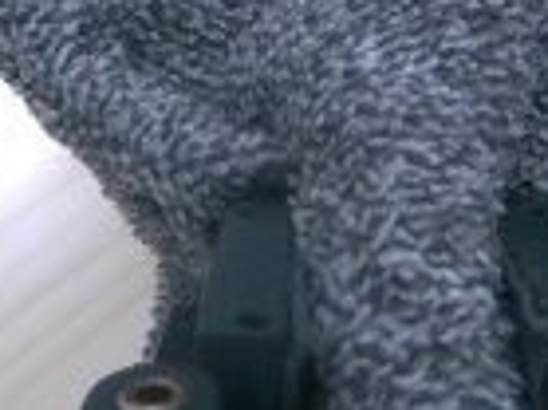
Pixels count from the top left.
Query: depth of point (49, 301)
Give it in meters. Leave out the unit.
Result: 0.278
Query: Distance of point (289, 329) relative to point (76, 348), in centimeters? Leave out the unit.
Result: 20.4
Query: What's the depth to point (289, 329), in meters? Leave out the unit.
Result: 0.075
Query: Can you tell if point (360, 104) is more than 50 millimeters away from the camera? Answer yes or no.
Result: Yes.
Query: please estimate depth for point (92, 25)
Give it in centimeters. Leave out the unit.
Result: 10.8
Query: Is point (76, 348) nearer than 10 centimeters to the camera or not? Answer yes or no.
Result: No.
